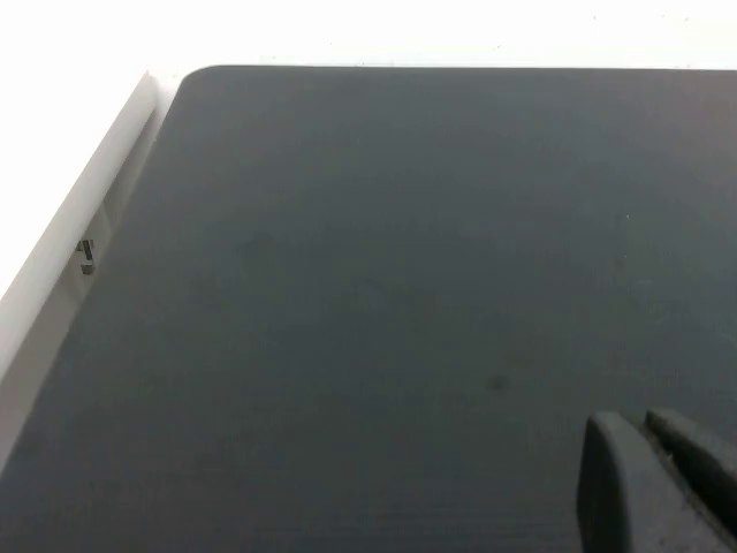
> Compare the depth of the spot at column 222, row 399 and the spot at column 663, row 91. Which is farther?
spot at column 663, row 91
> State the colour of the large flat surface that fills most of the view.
The large flat surface is dark grey.
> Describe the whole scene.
A large, flat, dark surface with a rounded corner fills most of the view, with a few faint specks on it. A pale rail or edge runs along the left side, and a bright white area lies across the top. Part of a dark gripper shows at the lower right.
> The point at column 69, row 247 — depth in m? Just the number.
0.434
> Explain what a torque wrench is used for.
A torque wrench is used to tighten a nut or bolt to a specific torque.
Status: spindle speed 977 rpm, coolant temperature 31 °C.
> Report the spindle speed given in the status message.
The spindle speed is 977 rpm.
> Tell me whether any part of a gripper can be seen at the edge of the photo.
Yes, at the lower right.
